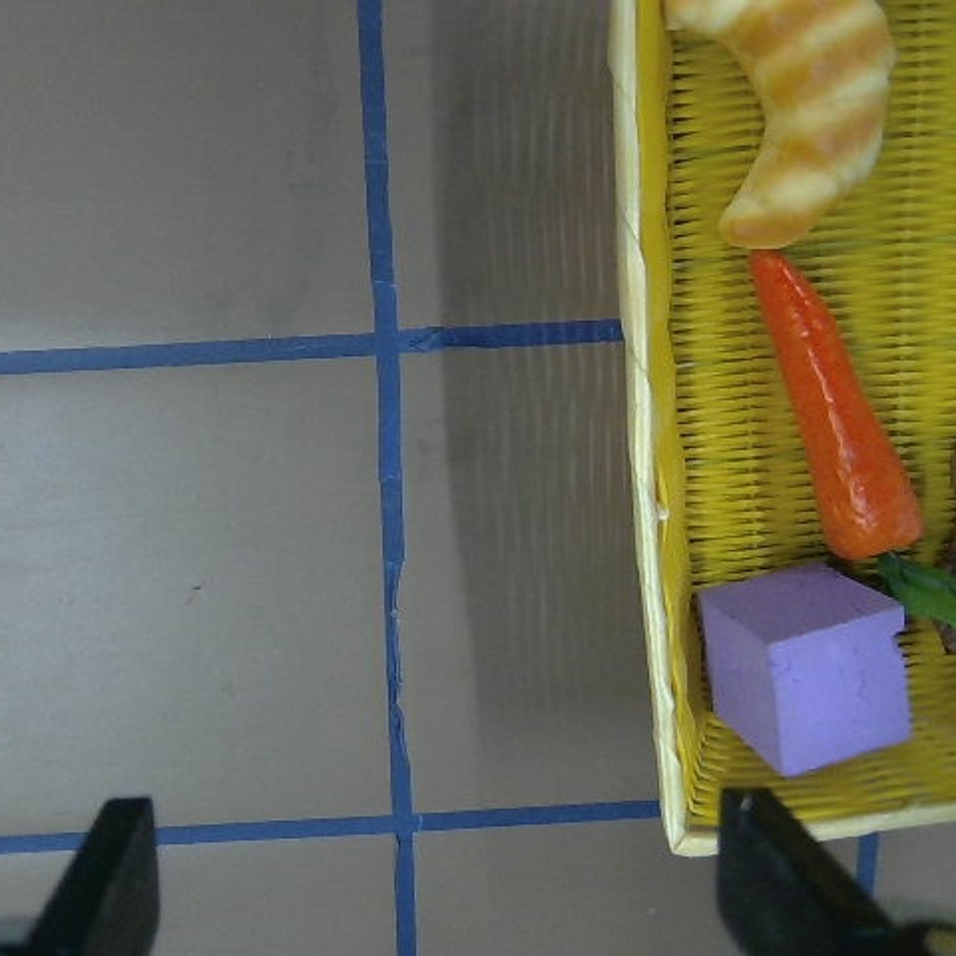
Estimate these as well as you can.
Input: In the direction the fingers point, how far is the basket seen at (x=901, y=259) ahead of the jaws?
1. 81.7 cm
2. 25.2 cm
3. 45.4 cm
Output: 2.
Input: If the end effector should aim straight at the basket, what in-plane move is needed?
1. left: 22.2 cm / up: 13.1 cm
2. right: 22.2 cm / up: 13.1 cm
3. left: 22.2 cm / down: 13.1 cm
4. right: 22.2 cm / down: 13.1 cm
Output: 2.
